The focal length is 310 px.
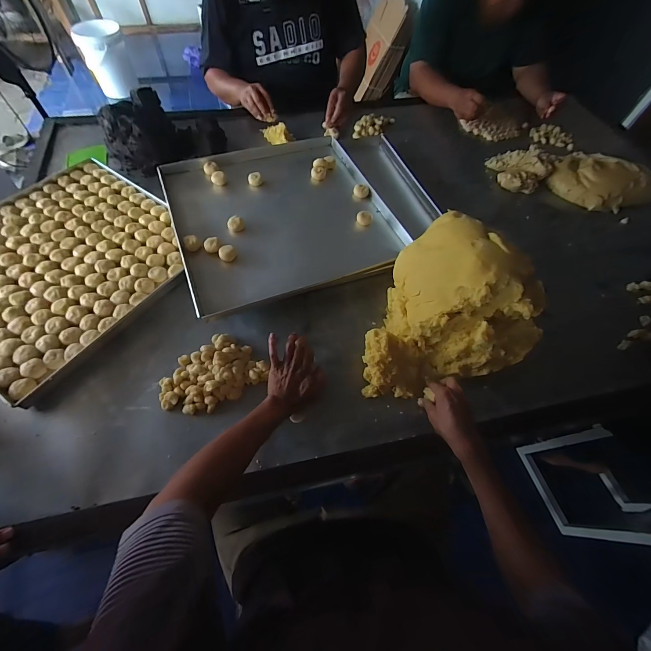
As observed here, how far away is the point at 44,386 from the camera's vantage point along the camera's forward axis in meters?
0.570

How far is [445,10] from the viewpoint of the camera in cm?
110.7

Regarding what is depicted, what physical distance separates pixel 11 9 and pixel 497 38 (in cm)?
171.4

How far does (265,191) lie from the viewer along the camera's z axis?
0.829 meters

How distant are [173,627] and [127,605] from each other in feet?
0.172

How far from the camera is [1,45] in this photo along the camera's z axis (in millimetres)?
1130

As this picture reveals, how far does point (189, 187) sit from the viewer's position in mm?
820

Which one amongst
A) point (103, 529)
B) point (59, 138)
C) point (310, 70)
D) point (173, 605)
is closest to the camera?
point (173, 605)

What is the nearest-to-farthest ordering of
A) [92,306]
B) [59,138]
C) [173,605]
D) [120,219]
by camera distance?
[173,605], [92,306], [120,219], [59,138]

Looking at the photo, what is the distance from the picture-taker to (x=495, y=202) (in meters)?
0.944

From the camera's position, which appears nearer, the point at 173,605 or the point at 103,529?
the point at 173,605

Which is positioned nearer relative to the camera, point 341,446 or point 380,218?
point 341,446

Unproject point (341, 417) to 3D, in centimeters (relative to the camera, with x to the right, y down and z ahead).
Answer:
(3.1, 17.3, 59.1)

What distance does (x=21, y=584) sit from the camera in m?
0.665

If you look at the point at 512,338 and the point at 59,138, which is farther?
the point at 59,138

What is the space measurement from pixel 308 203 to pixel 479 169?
58.7 cm

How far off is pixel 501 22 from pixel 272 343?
134.8 centimetres

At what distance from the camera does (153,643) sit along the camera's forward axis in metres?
0.201

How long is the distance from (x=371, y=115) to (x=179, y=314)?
91.4cm

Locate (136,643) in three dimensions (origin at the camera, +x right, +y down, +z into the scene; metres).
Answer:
(-0.123, 0.207, 0.203)

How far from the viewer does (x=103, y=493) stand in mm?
505

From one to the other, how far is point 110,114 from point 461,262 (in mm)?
981

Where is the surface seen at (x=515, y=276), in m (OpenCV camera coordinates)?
(0.308, -0.080, 0.507)
